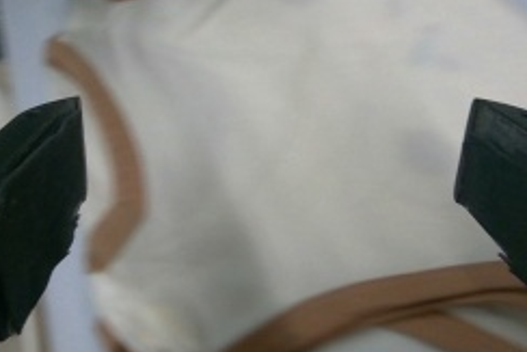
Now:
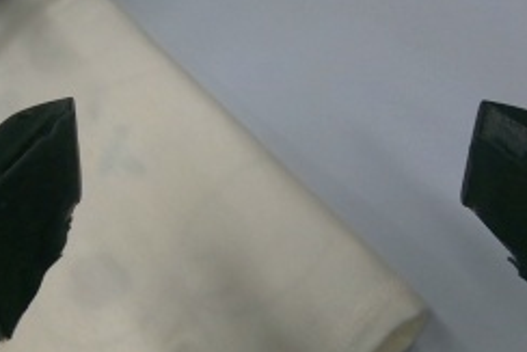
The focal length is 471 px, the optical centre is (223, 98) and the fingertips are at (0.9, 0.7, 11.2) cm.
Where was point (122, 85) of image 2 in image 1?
out of view
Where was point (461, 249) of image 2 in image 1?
out of view
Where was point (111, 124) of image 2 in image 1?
[414, 23]
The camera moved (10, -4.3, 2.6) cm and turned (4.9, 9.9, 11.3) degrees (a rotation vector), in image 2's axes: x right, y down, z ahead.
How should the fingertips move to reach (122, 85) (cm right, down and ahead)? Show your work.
Match in image 1: out of view, so can't triangulate
Depth ≈ 23.9 cm
Right of the camera = (x − centre x) × depth ÷ focal length = (122 − 223) × 23.9 ÷ 471 = -5.1 cm
Down from the camera = (y − centre y) × depth ÷ focal length = (85 − 98) × 23.9 ÷ 471 = -0.7 cm
Offset = (right, down, depth) − fingertips = (-5.1, -0.7, 23.9) − (0.9, 0.7, 11.2) = (-6.0, -1.4, 12.7) cm
Between the fingers? no
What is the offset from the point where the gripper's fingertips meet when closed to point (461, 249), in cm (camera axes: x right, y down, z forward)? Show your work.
Match in image 1: out of view, so can't triangulate
Depth ≈ 16.7 cm
Right of the camera = (x − centre x) × depth ÷ focal length = (461 − 223) × 16.7 ÷ 471 = 8.4 cm
Down from the camera = (y − centre y) × depth ÷ focal length = (249 − 98) × 16.7 ÷ 471 = 5.4 cm
Offset = (right, down, depth) − fingertips = (8.4, 5.4, 16.7) − (0.9, 0.7, 11.2) = (7.5, 4.7, 5.5) cm
Between the fingers? no
